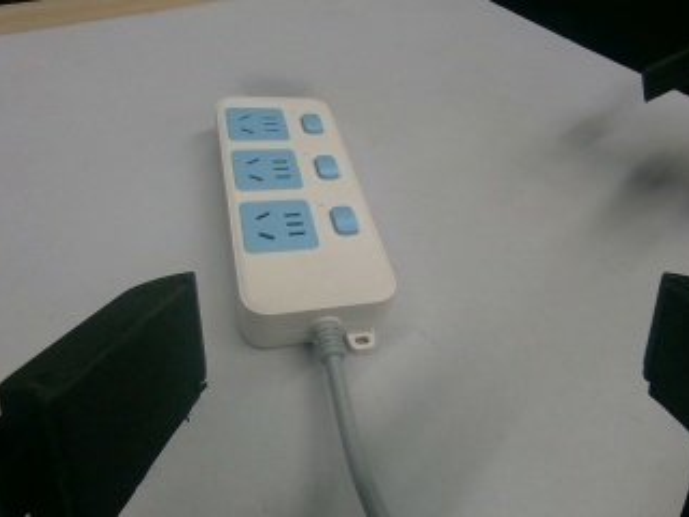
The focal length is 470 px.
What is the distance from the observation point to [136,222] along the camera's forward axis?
0.839 ft

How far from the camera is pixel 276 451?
0.611 feet

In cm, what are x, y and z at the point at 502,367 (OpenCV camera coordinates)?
(7.8, 5.4, 22.6)

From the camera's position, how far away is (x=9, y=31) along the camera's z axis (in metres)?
0.364

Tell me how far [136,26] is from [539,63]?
382 mm

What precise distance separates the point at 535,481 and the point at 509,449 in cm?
1.6

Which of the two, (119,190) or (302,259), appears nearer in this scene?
(302,259)

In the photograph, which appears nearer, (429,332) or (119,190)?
(429,332)

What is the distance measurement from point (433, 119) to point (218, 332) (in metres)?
0.247

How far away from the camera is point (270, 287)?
20.5 cm

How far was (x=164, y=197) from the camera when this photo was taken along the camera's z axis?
0.271 meters

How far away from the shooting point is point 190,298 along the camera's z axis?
0.085 metres

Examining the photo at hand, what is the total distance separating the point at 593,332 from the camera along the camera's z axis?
24.8cm

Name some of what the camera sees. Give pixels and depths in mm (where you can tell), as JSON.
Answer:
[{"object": "grey cord", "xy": [347, 429]}, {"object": "small blue switch", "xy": [343, 220], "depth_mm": 235}]

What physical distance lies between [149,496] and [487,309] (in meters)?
0.176

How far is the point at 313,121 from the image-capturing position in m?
0.290

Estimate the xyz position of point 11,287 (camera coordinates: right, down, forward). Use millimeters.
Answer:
(-149, 13, 221)

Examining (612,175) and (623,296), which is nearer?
(623,296)
